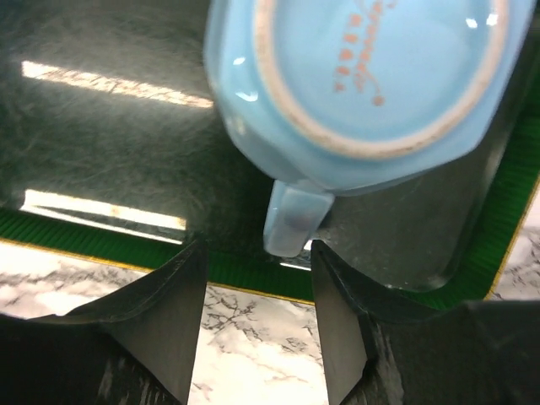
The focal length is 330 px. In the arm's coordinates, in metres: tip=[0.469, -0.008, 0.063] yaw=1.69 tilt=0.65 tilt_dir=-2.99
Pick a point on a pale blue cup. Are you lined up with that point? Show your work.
Pale blue cup: at (348, 97)
Going straight down, the gripper lands at: (262, 222)
Error right in the image: about 0.023 m
Error up in the image: about 0.058 m
Image right, in the arm's axes = (cos(yaw), sin(yaw)) = (cos(1.69), sin(1.69)) = (-0.119, 0.993)
Image up, in the arm's axes = (-sin(yaw), cos(yaw)) = (-0.993, -0.119)
Move = error right * image right + error up * image up = 0.023 * (-0.119, 0.993) + 0.058 * (-0.993, -0.119) = (-0.060, 0.016) m
New position = tip + move = (0.469, -0.008) + (-0.060, 0.016) = (0.409, 0.008) m
Distance to move = sqrt((-0.060)^2 + 0.016^2) = 0.062 m
Lined up (within 0.02 m)? 0.062 >= 0.02, so no
